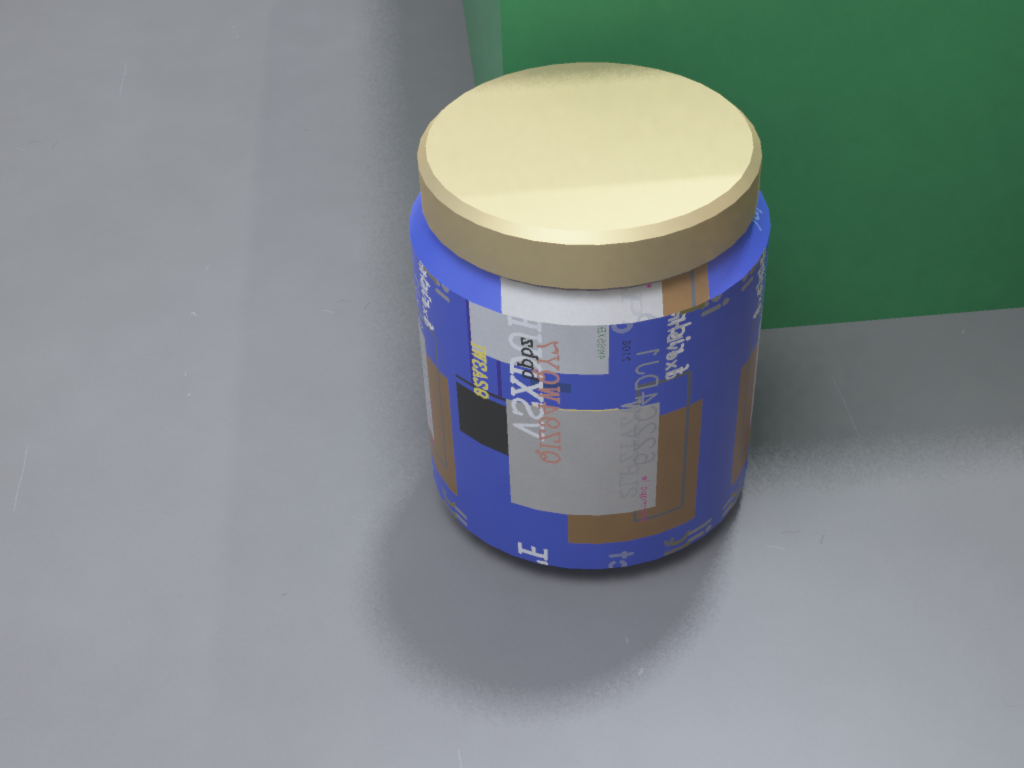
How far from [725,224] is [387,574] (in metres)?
0.123

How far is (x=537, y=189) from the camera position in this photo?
300 mm

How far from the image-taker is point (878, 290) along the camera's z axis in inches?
16.42

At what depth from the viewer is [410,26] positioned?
0.583m

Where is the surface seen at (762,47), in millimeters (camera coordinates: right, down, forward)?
(64, -85, 363)

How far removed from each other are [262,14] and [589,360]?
351 mm

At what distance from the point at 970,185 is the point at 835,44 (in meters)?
0.063

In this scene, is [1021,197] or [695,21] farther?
[1021,197]

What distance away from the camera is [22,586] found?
354 mm

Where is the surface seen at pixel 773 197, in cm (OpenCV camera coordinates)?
(7.2, -5.1, 39.3)

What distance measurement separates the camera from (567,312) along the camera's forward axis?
0.974ft

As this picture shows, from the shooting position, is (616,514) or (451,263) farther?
(616,514)

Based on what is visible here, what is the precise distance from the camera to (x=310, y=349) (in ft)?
1.387

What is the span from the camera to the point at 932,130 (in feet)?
1.259

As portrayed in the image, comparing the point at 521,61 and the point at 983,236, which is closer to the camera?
the point at 521,61

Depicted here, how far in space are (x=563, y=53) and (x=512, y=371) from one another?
0.312 ft

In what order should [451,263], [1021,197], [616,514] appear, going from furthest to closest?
[1021,197] > [616,514] > [451,263]

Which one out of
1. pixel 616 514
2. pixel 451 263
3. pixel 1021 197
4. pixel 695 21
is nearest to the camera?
pixel 451 263

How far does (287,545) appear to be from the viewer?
36.2cm

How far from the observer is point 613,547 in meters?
0.340

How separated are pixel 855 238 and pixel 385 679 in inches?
7.21

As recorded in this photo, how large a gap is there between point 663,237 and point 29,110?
337 millimetres

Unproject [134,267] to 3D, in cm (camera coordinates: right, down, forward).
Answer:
(-12.1, -3.7, 45.8)
